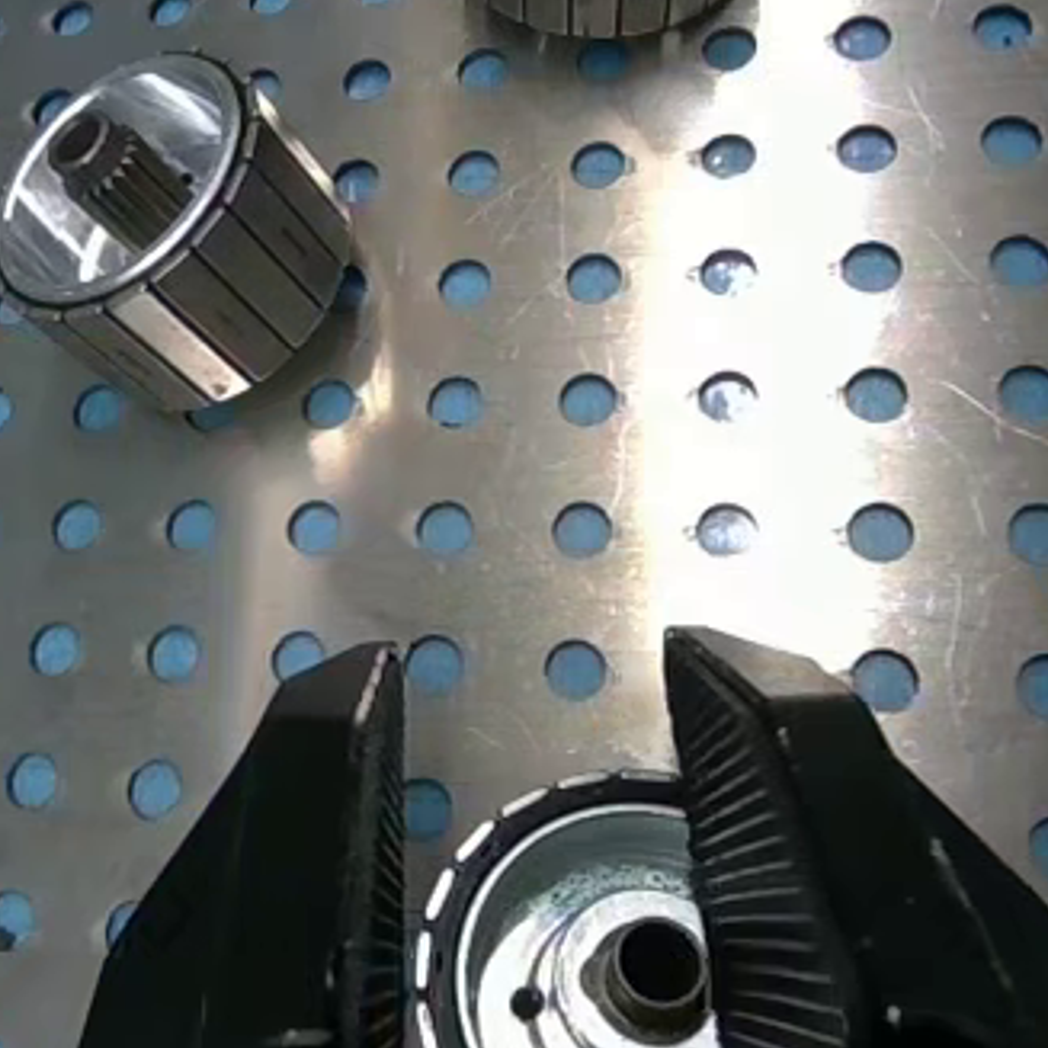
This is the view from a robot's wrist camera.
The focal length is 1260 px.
> Depth of the metal roller at pixel [168, 232] from the viewer?
13.4 centimetres
> Can you estimate how wide the metal roller at pixel [168, 232] actually is?
3.7 centimetres
